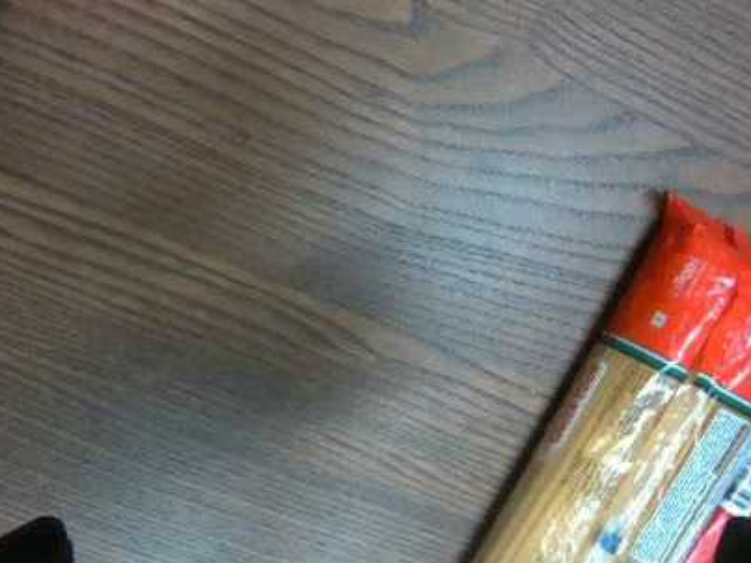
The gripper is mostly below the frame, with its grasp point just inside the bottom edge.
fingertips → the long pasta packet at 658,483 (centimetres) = 19.9
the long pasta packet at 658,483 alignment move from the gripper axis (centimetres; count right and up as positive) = 11.7, -9.5
